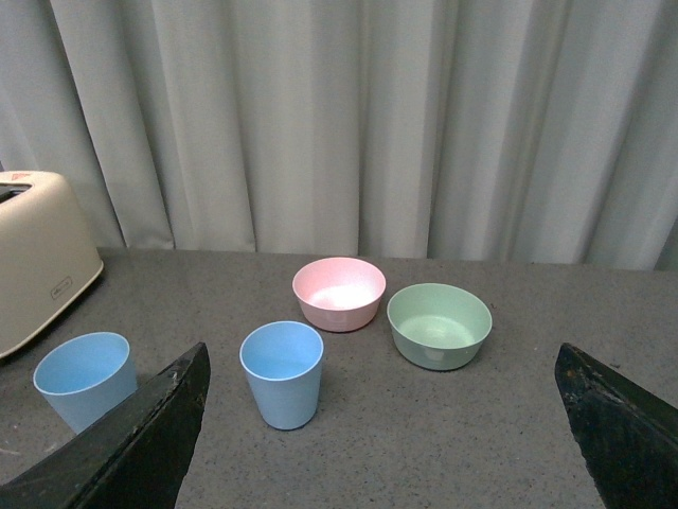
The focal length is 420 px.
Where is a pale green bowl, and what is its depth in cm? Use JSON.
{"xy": [441, 323], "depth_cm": 54.1}
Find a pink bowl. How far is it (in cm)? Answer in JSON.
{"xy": [337, 291], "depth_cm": 60.7}
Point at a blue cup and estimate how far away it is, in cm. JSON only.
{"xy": [281, 354], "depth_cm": 43.8}
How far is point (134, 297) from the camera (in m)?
0.603
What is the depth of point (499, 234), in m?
0.700
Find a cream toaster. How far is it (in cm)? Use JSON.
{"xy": [50, 260], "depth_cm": 53.9}
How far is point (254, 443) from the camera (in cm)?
39.8
